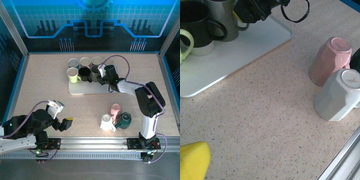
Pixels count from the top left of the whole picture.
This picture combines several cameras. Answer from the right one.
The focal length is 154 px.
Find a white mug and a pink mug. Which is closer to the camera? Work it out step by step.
White mug: pixel (340, 94), depth ≈ 28.3 cm
Pink mug: pixel (331, 59), depth ≈ 33.6 cm
Comparison: 28.3 < 33.6
Closer: white mug
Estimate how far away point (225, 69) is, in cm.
39.0
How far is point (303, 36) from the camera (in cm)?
50.6
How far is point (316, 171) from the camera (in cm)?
29.8
